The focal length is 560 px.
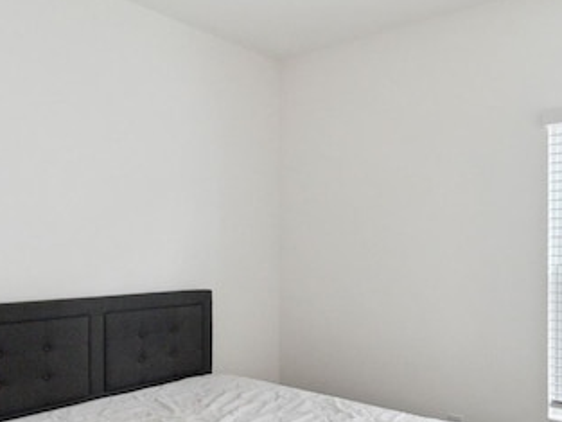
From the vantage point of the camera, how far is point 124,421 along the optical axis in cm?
225

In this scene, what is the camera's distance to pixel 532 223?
8.66ft

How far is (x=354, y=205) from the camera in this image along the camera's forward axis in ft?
11.0

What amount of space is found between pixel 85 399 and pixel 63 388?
0.12 m

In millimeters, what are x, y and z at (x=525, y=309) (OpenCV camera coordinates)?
(1206, 487, 2625)

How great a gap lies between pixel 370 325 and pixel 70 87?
2.01m

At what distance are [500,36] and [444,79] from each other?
34cm

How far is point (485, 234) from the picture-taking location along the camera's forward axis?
279 cm

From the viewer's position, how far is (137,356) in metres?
2.80

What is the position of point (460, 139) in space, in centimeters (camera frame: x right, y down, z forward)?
(95, -37, 292)

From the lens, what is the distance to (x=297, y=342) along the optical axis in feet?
11.8

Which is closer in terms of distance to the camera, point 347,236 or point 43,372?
point 43,372

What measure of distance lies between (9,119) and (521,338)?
8.41ft

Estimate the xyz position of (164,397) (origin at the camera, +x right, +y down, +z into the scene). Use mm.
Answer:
(-544, 884, 2596)

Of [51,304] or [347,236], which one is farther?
[347,236]

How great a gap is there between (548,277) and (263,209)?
5.88 feet

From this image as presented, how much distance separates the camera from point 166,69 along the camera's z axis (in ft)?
10.5

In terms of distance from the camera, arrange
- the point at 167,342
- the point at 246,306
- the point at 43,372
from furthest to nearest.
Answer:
the point at 246,306
the point at 167,342
the point at 43,372

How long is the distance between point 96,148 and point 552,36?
225cm

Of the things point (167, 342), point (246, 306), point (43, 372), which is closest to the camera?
point (43, 372)

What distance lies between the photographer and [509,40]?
2801 mm

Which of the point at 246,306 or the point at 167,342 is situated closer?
the point at 167,342

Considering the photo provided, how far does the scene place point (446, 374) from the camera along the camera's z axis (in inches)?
113
